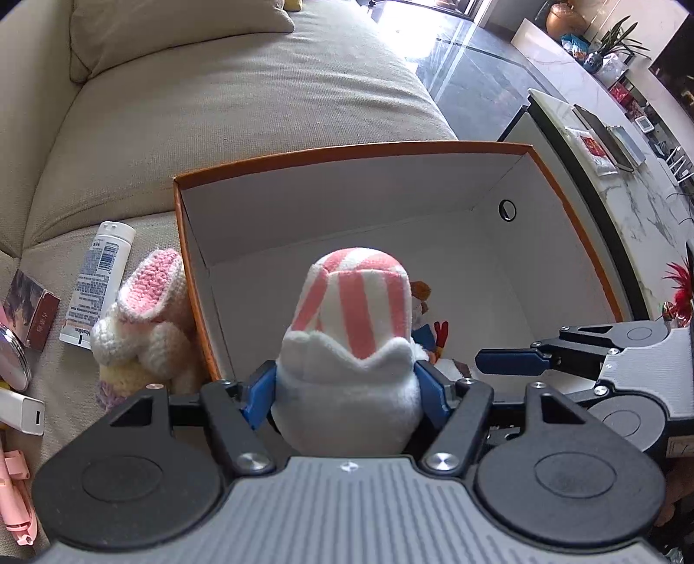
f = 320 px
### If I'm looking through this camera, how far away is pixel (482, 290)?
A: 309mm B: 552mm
A: 309mm

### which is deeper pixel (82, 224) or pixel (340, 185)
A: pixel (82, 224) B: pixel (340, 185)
A: pixel (82, 224)

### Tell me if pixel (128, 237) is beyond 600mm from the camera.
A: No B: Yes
A: No

